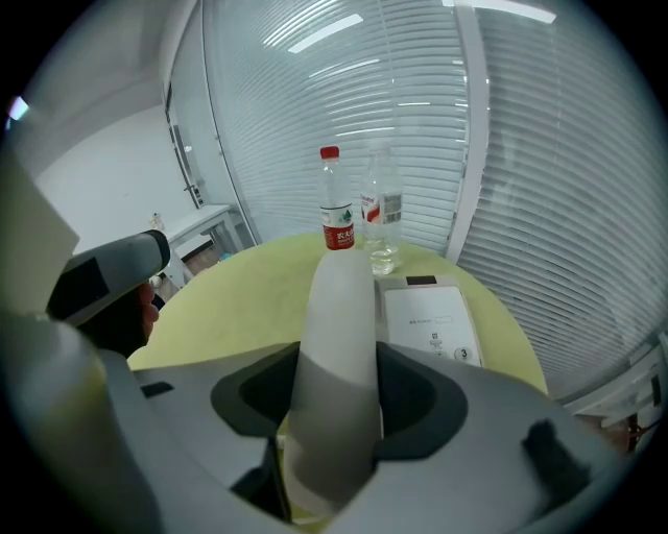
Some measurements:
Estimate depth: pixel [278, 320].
about 249 mm

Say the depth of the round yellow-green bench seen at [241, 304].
about 287 mm

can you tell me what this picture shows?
a fisheye view of a gripper holding a smooth white object over a round yellow-green table with two plastic bottles and a flat white box, in a room with glass walls and blinds.

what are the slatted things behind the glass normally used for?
blocking light and giving privacy

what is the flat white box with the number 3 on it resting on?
it's resting on the round yellow-green table.

